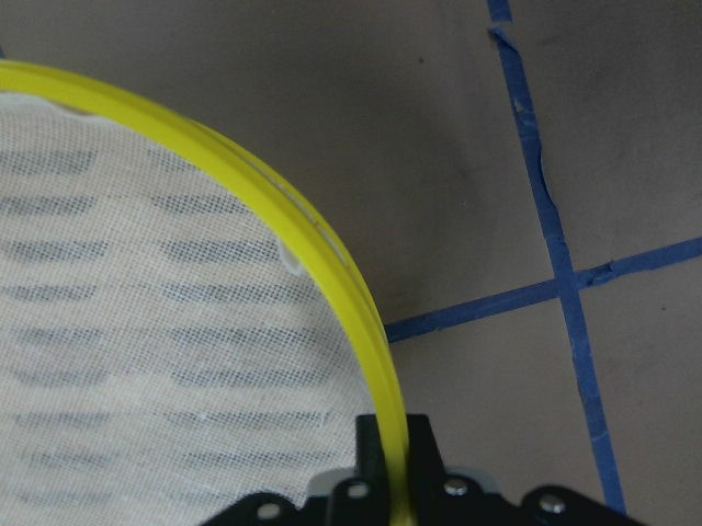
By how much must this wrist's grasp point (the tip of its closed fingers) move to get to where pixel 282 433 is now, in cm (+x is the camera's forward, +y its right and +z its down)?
(0.9, -3.5, -0.1)

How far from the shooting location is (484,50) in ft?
0.817

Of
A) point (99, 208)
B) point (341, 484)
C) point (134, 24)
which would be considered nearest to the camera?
point (341, 484)

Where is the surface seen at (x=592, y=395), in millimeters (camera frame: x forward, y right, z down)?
(267, 125, 69)

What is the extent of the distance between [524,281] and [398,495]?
155 millimetres

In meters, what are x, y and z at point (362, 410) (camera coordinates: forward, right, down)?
(0.165, 0.003, 0.048)

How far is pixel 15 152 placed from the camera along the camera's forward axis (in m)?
0.157

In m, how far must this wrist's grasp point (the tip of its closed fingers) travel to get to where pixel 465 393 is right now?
0.116

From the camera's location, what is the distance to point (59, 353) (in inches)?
6.66

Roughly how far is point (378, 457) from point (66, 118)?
5.29 inches

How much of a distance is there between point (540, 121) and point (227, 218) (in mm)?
172

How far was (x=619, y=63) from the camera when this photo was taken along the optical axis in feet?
0.821

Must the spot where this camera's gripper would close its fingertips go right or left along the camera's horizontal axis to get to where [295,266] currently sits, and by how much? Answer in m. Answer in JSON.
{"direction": "left", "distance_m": 0.030}

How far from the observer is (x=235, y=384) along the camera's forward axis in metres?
0.169

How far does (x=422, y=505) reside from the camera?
0.360 feet

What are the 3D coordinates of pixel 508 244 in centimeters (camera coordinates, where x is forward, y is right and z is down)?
(25.8, 7.8, -0.9)

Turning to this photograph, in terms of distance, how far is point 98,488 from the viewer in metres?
0.175

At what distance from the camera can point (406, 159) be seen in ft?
0.831

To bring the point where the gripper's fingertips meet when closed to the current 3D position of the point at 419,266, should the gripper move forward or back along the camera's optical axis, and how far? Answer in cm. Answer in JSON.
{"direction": "forward", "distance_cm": 9.9}

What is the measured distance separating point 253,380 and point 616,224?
19.7 centimetres

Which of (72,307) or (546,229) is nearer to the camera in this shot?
(72,307)

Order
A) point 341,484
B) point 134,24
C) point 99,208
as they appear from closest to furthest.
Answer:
point 341,484 → point 99,208 → point 134,24

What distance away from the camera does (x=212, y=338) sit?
16.6cm

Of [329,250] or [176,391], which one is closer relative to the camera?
[329,250]

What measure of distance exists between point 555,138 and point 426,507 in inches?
7.99

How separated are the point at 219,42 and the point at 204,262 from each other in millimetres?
137

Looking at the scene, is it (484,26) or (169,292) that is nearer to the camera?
(169,292)
